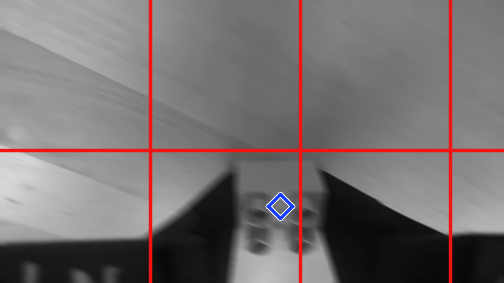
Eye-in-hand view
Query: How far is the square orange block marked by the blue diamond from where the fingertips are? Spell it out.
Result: Two centimetres
